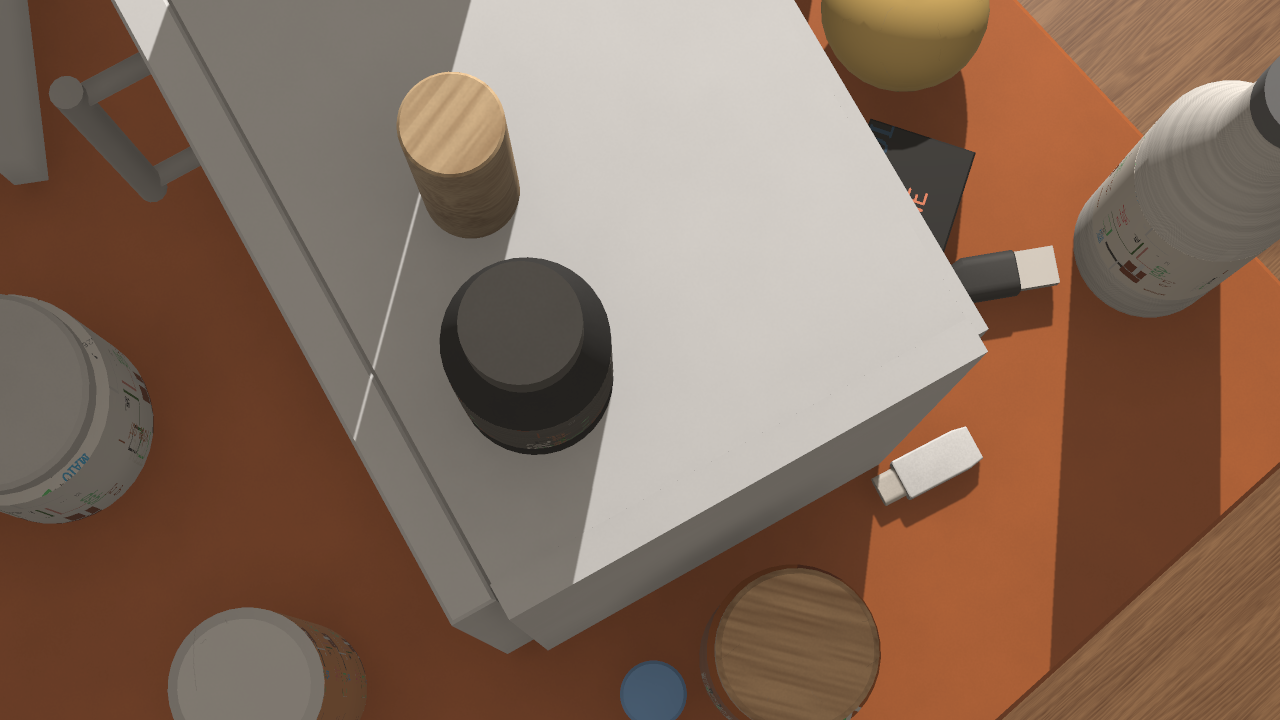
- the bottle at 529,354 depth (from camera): 545 millimetres
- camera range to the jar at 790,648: 786 millimetres
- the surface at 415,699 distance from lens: 903 millimetres
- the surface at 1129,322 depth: 927 millimetres
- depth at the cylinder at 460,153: 568 millimetres
